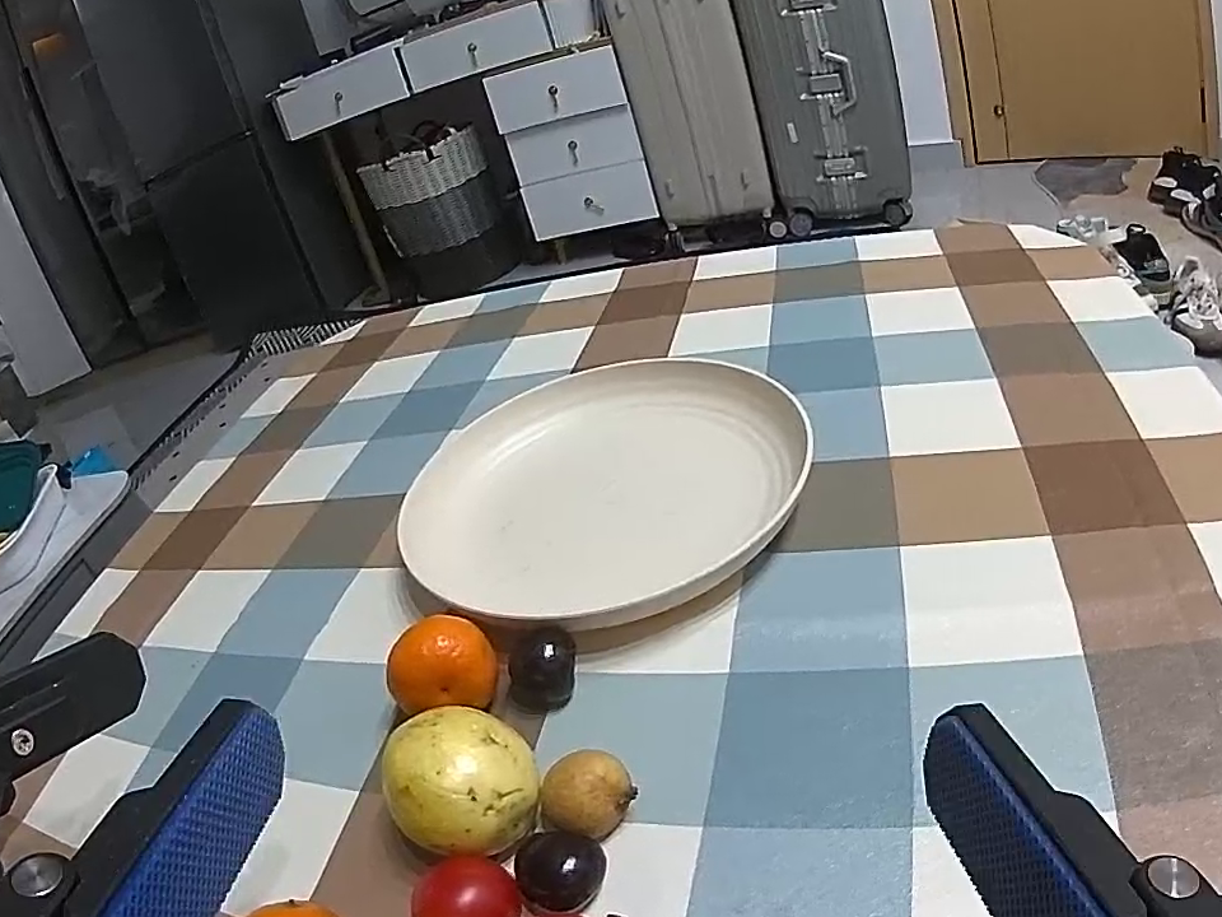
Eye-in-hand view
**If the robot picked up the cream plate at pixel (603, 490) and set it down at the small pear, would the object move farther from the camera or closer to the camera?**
Closer

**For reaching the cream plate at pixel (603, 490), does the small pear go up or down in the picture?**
Up

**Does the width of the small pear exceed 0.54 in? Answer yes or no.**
Yes

